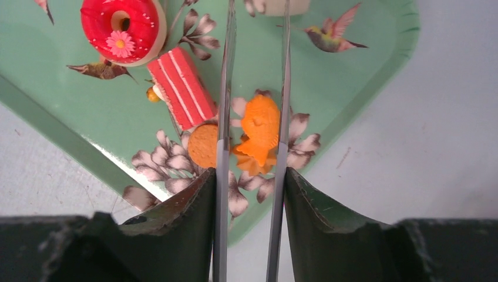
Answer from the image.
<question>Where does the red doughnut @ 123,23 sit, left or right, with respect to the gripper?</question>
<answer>left</answer>
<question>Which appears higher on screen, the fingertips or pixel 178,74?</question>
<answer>pixel 178,74</answer>
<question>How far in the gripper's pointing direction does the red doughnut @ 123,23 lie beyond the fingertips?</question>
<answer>13.2 cm</answer>
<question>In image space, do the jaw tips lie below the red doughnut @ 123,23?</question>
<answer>yes</answer>
